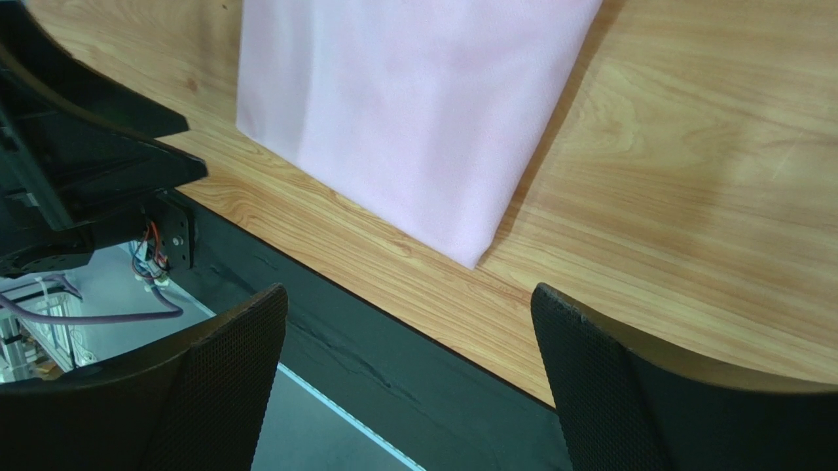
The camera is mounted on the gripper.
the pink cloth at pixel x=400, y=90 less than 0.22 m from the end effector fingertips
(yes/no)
yes
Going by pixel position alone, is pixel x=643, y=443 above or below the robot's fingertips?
below
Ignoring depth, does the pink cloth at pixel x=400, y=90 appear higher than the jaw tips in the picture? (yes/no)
yes
